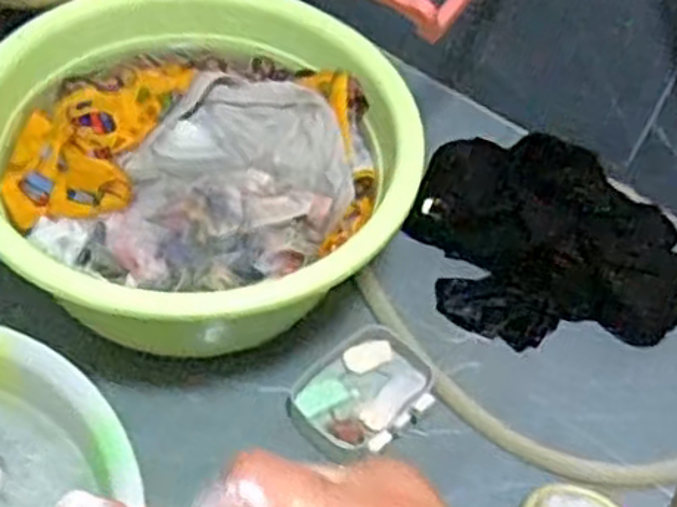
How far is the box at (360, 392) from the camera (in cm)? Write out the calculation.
Opposite edges: (310, 440), (410, 350)
Physical span ≈ 11.9 cm
Span in the image = √((410 − 310)² + (440 − 350)²) = 135 px
Focal length ≈ 930 px
Depth = focal length × physical span / span in the image = 930 × 11.9 / 135 = 82.0 cm
